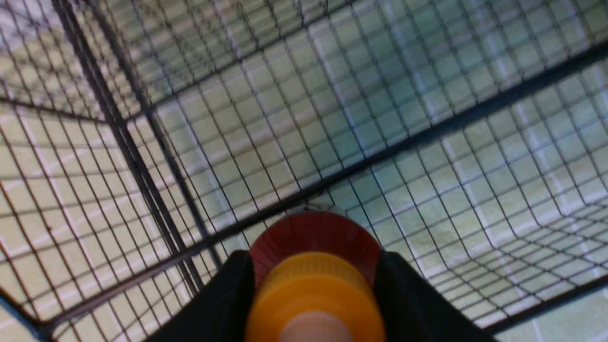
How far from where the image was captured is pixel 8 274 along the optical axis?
282 millimetres

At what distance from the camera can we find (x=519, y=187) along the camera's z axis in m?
0.260

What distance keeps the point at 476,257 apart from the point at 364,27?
0.515 feet

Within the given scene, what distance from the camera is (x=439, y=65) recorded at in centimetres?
26.3

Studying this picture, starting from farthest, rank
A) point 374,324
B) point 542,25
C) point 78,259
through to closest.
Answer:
point 78,259 > point 542,25 > point 374,324

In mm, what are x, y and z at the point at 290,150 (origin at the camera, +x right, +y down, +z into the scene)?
(-10, -16, 270)

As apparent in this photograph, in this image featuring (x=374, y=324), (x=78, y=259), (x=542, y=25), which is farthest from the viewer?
(x=78, y=259)

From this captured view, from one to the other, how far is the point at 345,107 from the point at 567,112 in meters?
0.133

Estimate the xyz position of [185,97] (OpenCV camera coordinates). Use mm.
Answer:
(-76, -50, 272)

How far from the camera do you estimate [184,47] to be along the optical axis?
0.889 feet

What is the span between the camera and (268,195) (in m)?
0.270

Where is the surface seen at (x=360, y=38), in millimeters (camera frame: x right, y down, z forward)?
(33, -86, 266)

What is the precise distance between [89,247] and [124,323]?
5.4cm

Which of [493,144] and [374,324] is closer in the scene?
[374,324]

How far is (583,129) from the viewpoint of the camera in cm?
25.8

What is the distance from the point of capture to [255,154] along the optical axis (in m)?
0.270

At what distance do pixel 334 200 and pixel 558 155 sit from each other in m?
0.138

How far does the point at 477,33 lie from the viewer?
26.1 centimetres

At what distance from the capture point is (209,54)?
0.886ft

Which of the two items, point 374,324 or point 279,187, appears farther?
point 279,187

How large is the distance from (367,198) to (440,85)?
0.082m
